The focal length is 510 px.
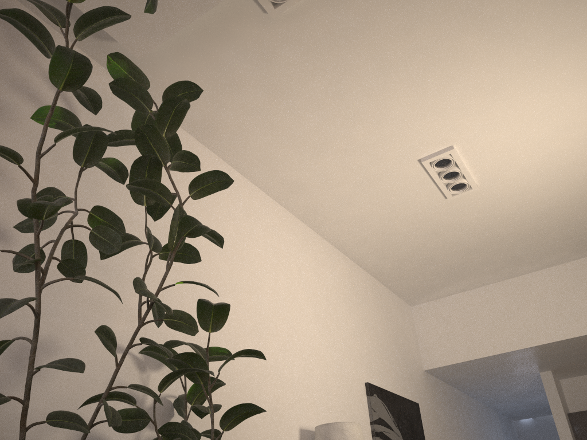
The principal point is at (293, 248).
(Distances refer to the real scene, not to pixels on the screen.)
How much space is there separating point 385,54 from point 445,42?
348mm

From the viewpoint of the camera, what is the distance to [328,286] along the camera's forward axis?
14.9ft

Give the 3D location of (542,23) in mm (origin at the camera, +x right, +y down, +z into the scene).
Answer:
(1409, -1272, 2872)

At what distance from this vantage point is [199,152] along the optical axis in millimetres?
3504

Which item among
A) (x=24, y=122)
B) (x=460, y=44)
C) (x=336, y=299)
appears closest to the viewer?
(x=24, y=122)

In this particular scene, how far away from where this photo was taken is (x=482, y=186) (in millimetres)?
4233

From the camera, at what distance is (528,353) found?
5.69 metres

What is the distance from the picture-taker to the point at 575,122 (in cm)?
362

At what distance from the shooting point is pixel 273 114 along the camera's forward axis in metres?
3.36

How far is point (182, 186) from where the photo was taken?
10.5 ft

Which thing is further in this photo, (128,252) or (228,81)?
(228,81)

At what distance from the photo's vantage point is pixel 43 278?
1452mm

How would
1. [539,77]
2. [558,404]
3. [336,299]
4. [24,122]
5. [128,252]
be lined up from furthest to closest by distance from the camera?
[558,404]
[336,299]
[539,77]
[128,252]
[24,122]

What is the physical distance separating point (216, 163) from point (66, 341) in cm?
183

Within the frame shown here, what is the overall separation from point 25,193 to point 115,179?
0.40m

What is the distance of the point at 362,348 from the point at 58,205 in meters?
3.82

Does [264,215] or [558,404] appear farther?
[558,404]

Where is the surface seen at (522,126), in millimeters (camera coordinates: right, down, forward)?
(1631, -866, 3615)

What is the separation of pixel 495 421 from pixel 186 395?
23.8 ft

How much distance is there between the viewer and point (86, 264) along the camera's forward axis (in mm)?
1792

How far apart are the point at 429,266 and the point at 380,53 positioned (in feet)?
9.74

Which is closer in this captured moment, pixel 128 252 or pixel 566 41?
pixel 128 252

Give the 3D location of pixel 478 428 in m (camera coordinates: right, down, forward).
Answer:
(2.63, 2.58, 7.23)
